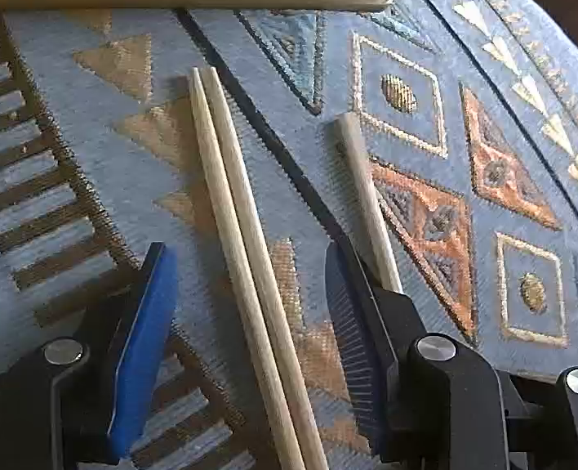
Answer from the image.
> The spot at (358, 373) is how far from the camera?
9.2 cm
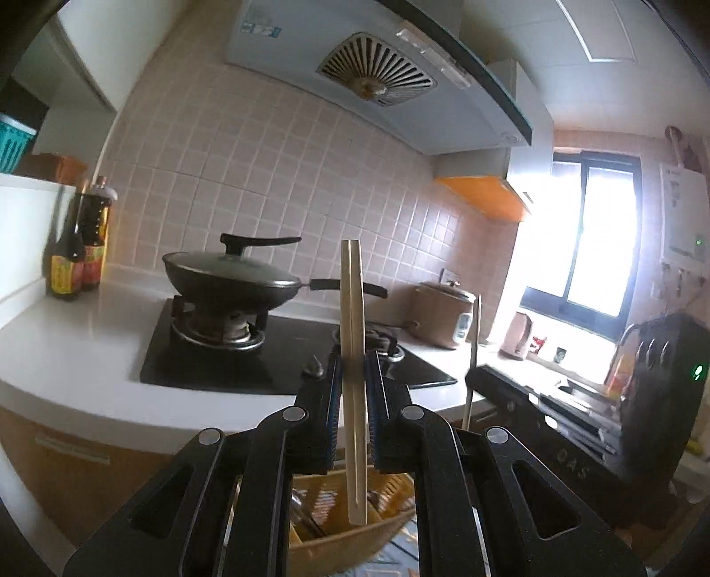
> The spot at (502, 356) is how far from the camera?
119.4 cm
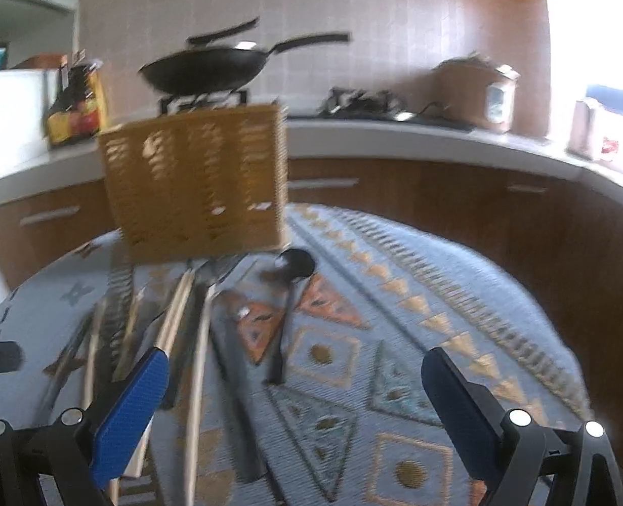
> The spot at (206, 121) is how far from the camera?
24.1 cm
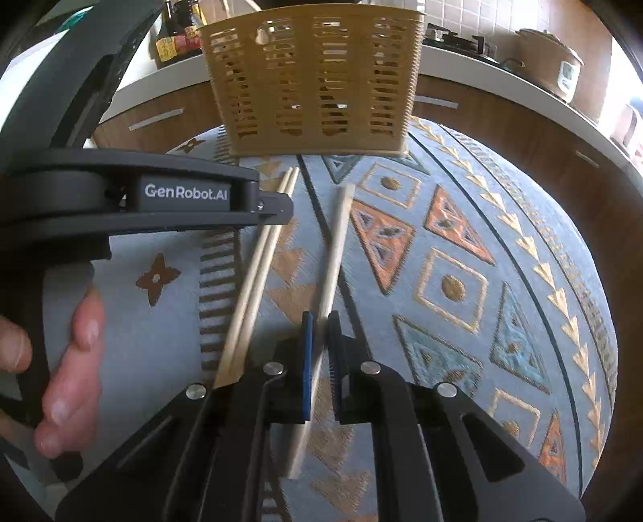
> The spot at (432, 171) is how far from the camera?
20.4 cm
